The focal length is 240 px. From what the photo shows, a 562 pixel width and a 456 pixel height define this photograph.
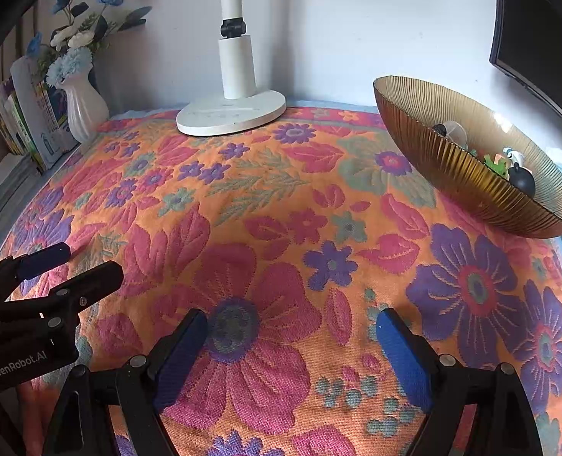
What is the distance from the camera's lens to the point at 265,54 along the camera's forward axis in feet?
1.06

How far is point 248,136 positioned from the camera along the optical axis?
0.25 metres

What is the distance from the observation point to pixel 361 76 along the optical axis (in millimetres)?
320

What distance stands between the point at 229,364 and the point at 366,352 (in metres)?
0.07

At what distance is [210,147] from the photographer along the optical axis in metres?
0.24

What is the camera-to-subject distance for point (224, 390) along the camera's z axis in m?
0.09

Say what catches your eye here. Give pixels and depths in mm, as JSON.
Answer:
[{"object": "ribbed golden bowl", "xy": [460, 175], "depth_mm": 118}]

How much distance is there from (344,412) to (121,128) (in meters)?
0.48

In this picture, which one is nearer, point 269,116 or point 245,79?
point 269,116

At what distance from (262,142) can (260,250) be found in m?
0.14

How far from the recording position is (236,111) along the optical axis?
0.28 metres

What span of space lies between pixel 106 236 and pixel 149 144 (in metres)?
0.15

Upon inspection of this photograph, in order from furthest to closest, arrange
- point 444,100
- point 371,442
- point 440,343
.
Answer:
point 444,100 → point 440,343 → point 371,442

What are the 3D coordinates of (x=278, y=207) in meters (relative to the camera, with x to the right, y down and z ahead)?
(-0.002, -0.015, 0.173)

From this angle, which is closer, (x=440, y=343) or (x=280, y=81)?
(x=440, y=343)

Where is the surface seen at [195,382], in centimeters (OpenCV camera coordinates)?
(-4.4, 7.6, 9.4)

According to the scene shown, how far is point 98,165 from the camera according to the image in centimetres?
24.8

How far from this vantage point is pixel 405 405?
0.08m
